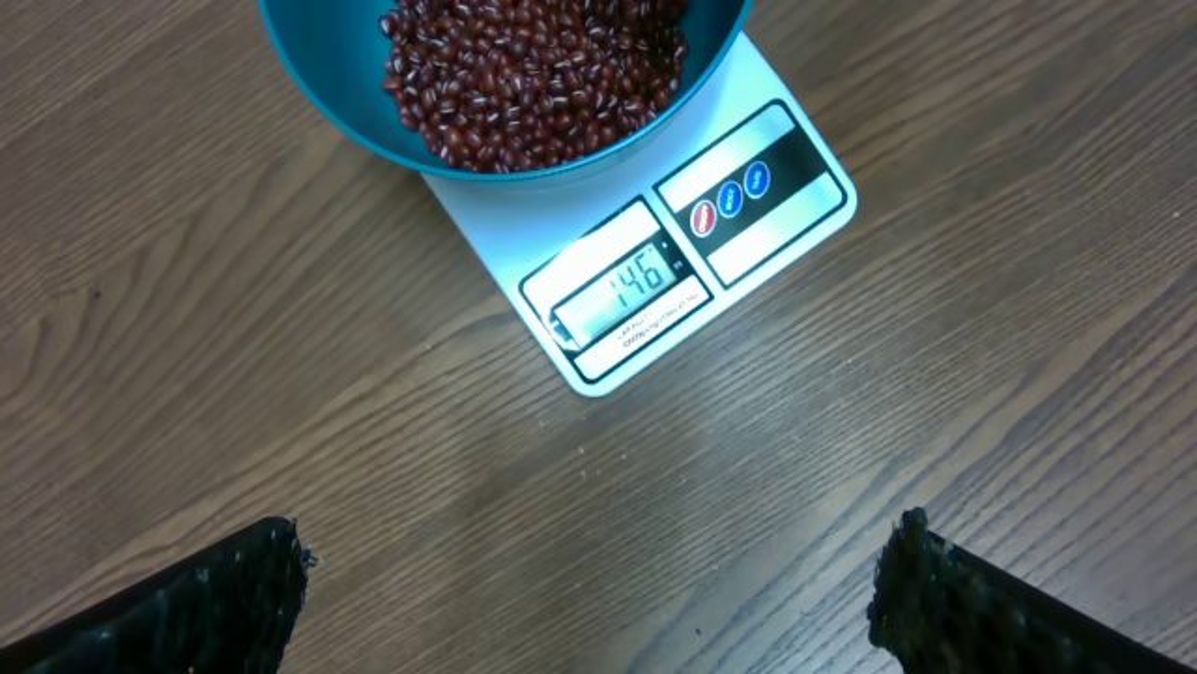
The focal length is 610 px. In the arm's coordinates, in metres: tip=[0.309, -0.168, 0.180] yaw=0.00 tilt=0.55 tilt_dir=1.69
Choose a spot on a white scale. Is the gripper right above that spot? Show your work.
White scale: pixel (629, 249)
Spot straight below the gripper: (627, 446)
Gap right in the image ~ 0.001 m
Gap up in the image ~ 0.087 m
Image right, in the arm's axes = (cos(yaw), sin(yaw)) = (cos(0.00), sin(0.00)) = (1.000, 0.000)
Image up, in the arm's axes = (-sin(yaw), cos(yaw)) = (0.000, 1.000)
Move = gap right * image right + gap up * image up = 0.001 * (1.000, 0.000) + 0.087 * (0.000, 1.000) = (0.001, 0.087) m
New position = tip + move = (0.309, -0.168) + (0.001, 0.087) = (0.310, -0.081) m
Distance to move = sqrt(0.001**2 + 0.087**2) = 0.087 m
Lined up (within 0.02 m)? 0.087 >= 0.02, so no
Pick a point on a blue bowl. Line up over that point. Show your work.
Blue bowl: pixel (330, 43)
Spot straight below the gripper: (627, 446)
Gap right in the image ~ -0.109 m
Gap up in the image ~ 0.152 m
Image right, in the arm's axes = (cos(yaw), sin(yaw)) = (cos(0.00), sin(0.00)) = (1.000, 0.000)
Image up, in the arm's axes = (-sin(yaw), cos(yaw)) = (0.000, 1.000)
Move = gap right * image right + gap up * image up = -0.109 * (1.000, 0.000) + 0.152 * (0.000, 1.000) = (-0.109, 0.152) m
New position = tip + move = (0.309, -0.168) + (-0.109, 0.152) = (0.200, -0.016) m
Distance to move = sqrt((-0.109)**2 + 0.152**2) = 0.187 m
Already lined up (within 0.02 m)? 0.187 >= 0.02, so no
